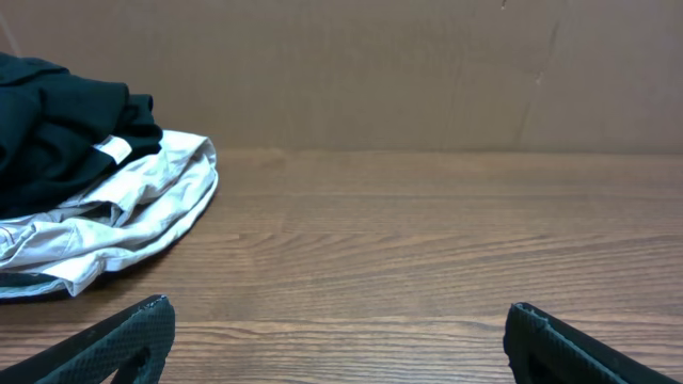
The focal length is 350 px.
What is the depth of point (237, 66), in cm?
53.2
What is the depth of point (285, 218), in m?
0.43
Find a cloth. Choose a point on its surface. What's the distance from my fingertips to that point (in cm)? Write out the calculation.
Where the fingertips would meet: at (339, 315), depth ≈ 9.5 cm
Cloth: at (120, 222), depth ≈ 31.6 cm
Forward = object depth - fingertip depth = 31.6 - 9.5 = 22.1 cm
Right of the fingertips ≈ -20.3 cm
Down from the fingertips ≈ -0.7 cm
Distance = √(forward² + right² + down²) = √(22.1² + (-20.3)² + (-0.7)²) = 30.0 cm
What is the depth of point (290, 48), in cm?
52.2
